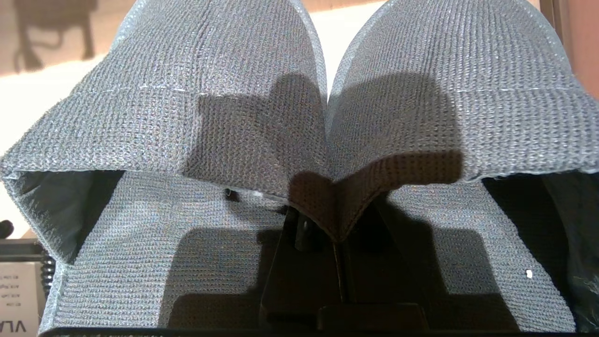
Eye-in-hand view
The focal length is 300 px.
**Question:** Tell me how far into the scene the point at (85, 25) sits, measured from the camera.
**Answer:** The point at (85, 25) sits about 52.4 centimeters away.

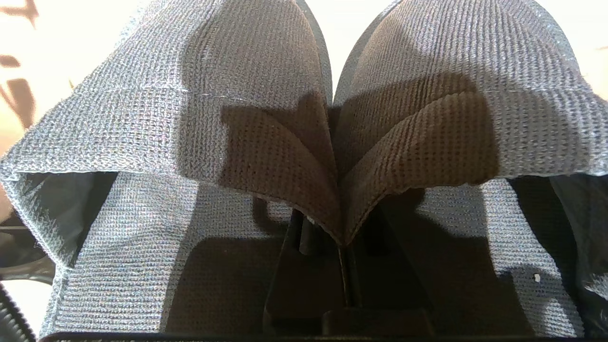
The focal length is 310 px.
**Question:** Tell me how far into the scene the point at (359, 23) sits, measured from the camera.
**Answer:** The point at (359, 23) sits about 37.0 centimeters away.

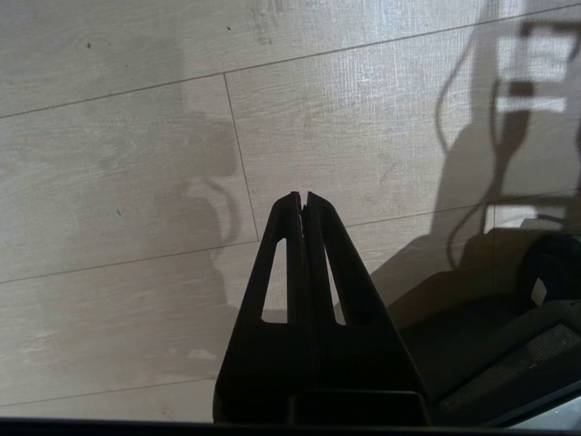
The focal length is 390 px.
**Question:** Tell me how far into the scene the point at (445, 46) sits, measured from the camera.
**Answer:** The point at (445, 46) sits about 41.7 centimeters away.

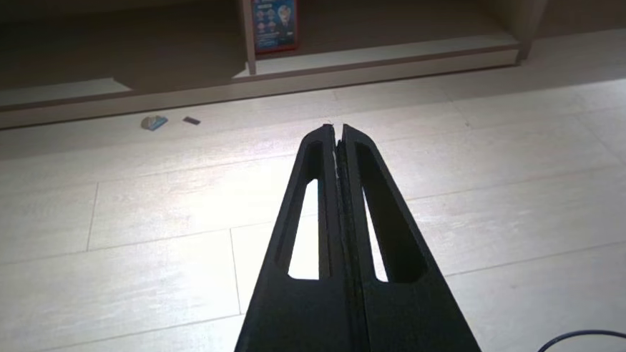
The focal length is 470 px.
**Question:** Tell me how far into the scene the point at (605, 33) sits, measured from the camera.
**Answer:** The point at (605, 33) sits about 157.4 centimeters away.

